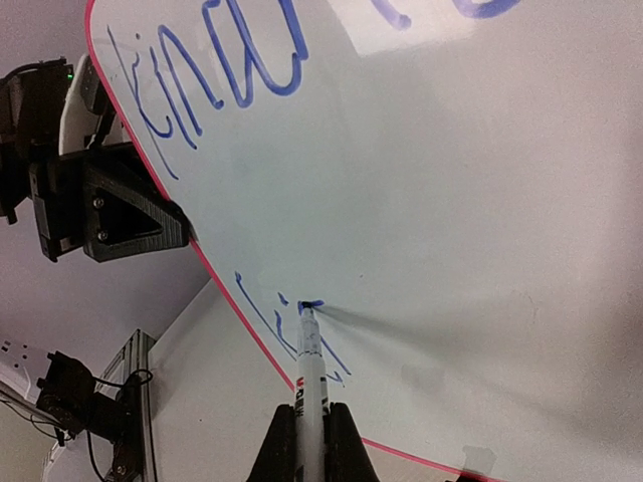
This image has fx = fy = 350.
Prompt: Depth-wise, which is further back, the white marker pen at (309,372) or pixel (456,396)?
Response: Pixel (456,396).

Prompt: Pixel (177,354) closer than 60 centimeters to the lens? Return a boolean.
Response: True

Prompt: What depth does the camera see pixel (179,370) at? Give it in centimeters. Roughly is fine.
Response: 45 centimeters.

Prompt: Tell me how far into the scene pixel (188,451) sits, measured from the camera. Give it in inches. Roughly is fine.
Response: 13 inches.

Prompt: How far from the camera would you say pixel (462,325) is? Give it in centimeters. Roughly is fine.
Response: 10 centimeters.

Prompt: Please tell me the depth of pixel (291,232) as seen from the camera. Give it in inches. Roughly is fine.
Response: 5 inches.

